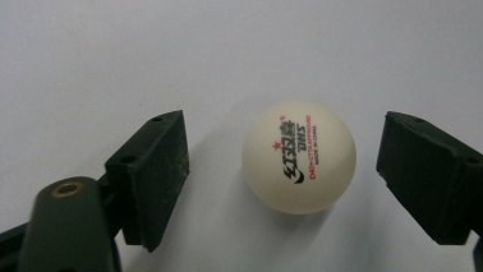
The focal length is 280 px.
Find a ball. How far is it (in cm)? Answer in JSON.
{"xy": [299, 157], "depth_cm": 7.9}
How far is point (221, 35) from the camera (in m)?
0.142
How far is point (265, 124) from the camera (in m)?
0.085
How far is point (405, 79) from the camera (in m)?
0.155
